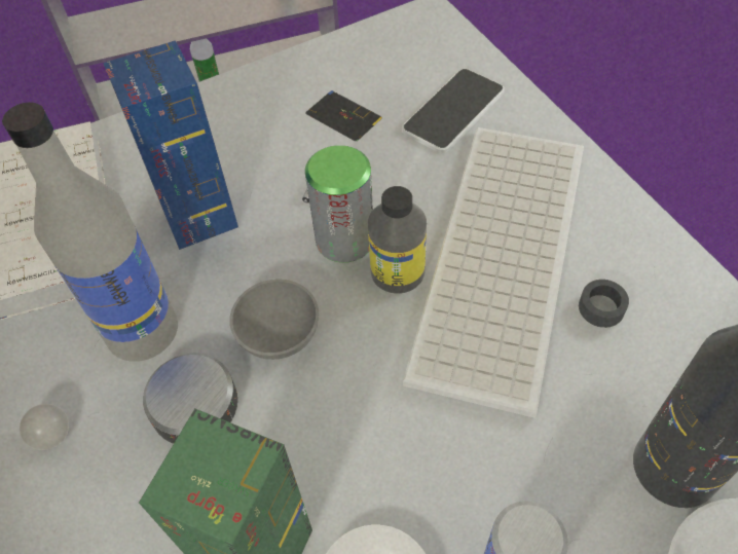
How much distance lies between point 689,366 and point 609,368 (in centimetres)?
18.4

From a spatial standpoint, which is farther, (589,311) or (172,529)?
(589,311)

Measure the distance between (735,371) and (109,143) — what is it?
29.92 inches

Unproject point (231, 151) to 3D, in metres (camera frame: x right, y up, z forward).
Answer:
(-0.170, 0.155, 0.936)

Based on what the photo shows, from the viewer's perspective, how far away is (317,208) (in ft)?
2.511

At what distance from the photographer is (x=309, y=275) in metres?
0.825

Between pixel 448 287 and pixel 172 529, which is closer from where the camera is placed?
pixel 172 529

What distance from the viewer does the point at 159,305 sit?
2.422 ft

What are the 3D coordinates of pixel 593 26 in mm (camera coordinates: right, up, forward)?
(699, 781, 2347)

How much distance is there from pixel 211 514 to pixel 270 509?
2.19 inches

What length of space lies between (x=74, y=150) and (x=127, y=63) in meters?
0.233

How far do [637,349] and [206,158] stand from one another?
47.5 centimetres

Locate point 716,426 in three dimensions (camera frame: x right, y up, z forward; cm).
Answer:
(25.0, -10.7, 54.3)

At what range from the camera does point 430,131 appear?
0.932 m

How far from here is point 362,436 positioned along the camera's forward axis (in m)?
0.718

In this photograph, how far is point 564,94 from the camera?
217.9cm

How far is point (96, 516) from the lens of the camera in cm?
68.4

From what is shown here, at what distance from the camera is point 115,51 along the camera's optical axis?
1.977 metres

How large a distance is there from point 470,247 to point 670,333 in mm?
222

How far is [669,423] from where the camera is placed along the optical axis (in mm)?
599
